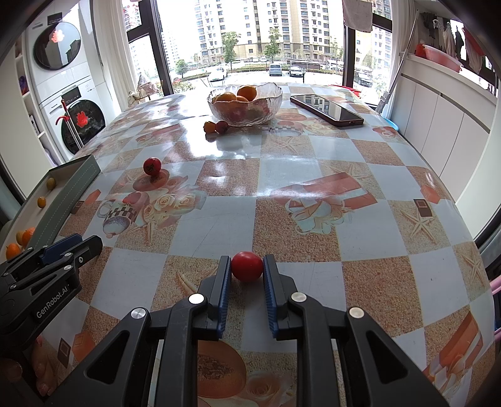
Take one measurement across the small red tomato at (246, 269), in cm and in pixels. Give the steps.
Physical size ≈ 2.0 cm
Edges: (246, 251), (246, 282)
Size in the image = 282 - 251 = 31 px
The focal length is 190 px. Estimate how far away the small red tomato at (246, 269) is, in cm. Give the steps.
Depth = focal length * physical size / size in the image = 190 * 2.0 / 31 = 12.3 cm
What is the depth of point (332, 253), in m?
0.130
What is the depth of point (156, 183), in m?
0.207
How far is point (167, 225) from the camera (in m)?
0.163
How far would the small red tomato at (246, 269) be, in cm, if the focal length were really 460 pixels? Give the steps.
Depth = focal length * physical size / size in the image = 460 * 2.0 / 31 = 29.7 cm
